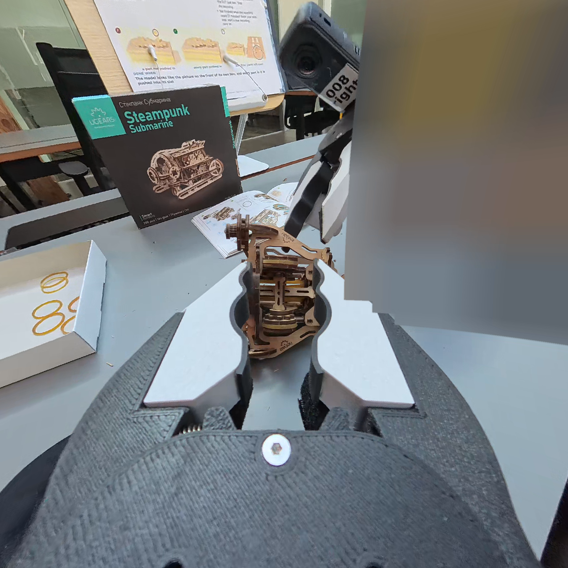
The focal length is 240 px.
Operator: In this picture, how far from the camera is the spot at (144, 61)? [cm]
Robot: 38.1
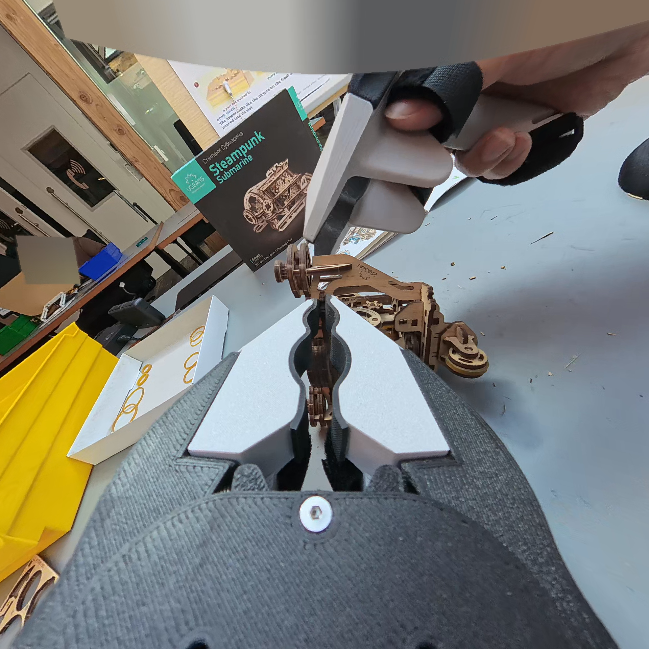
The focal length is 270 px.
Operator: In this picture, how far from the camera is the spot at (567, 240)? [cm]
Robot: 20.4
